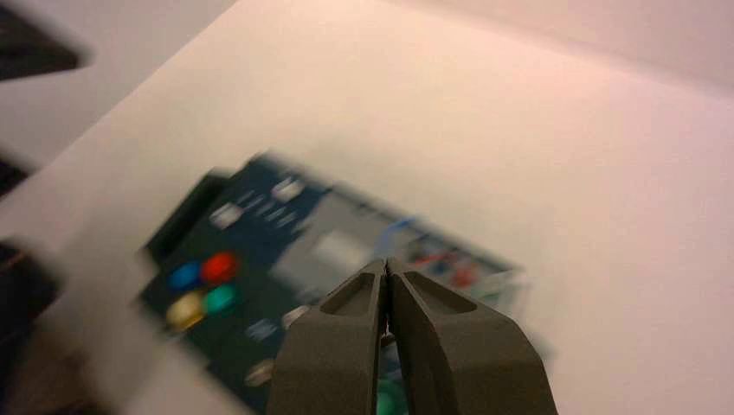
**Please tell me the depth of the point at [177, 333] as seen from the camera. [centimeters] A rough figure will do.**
Roughly 34 cm.

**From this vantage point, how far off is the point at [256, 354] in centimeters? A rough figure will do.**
Roughly 32 cm.

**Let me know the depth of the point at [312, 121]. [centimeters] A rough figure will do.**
Roughly 55 cm.

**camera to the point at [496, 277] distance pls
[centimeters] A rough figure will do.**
Roughly 31 cm.

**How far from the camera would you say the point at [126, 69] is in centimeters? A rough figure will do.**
Roughly 64 cm.

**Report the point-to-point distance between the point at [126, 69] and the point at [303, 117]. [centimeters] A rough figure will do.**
Roughly 36 cm.

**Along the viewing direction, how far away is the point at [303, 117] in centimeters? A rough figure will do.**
Roughly 55 cm.

